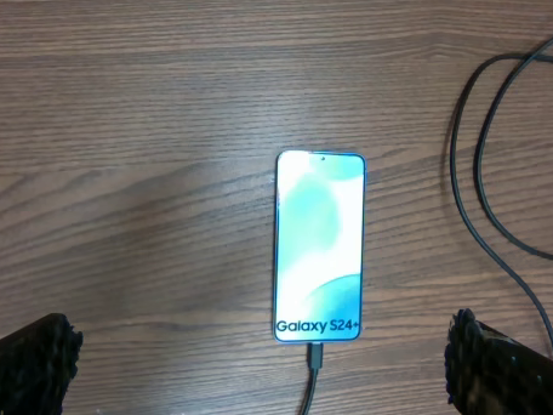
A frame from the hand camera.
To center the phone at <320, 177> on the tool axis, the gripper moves 4.5 centimetres to the right and 5.8 centimetres down.
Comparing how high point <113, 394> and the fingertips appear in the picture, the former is lower.
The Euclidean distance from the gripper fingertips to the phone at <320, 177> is 24.3 centimetres.
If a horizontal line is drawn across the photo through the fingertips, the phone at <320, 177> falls above it.
